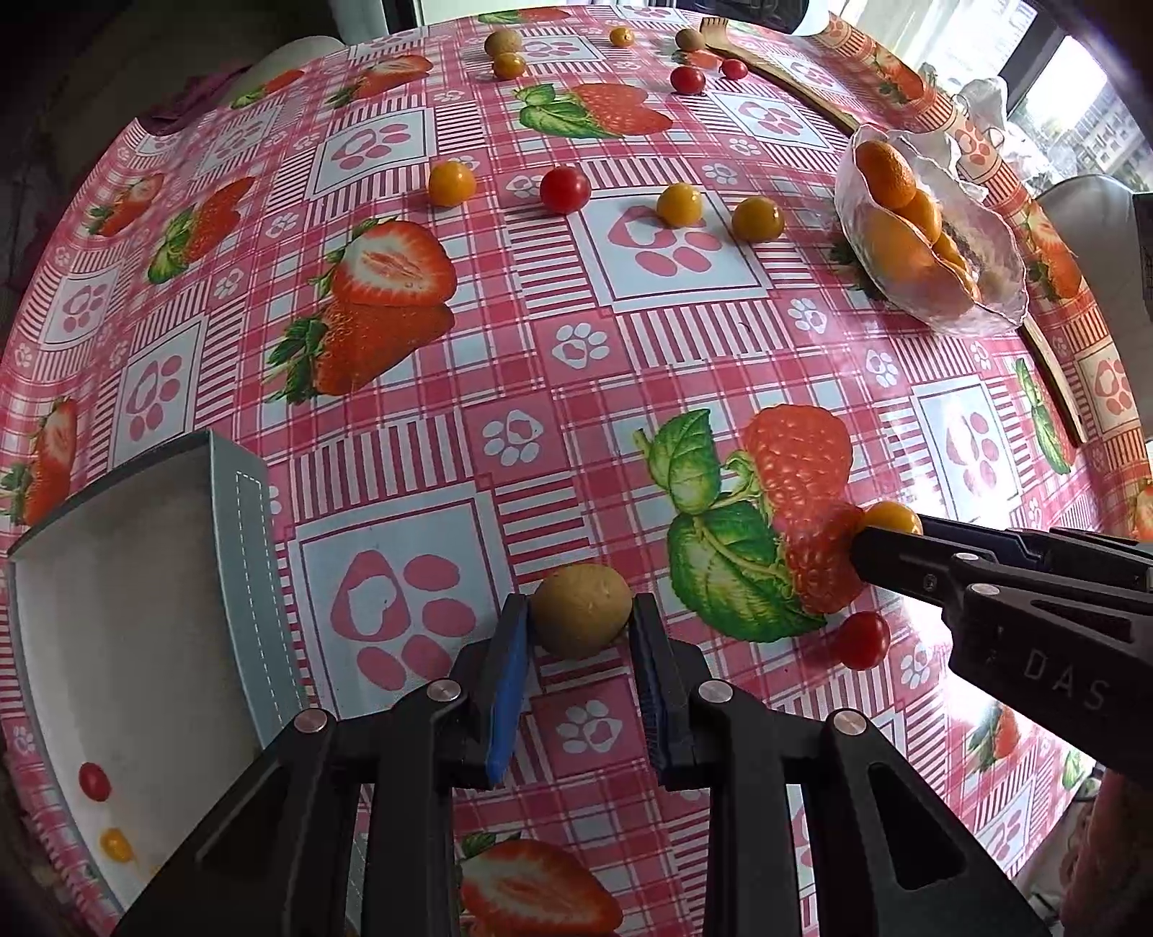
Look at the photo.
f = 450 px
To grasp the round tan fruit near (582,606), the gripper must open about 2 centimetres.
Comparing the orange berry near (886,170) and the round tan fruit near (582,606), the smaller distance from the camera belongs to the round tan fruit.
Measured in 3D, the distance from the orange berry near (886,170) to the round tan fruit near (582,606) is 23 centimetres.
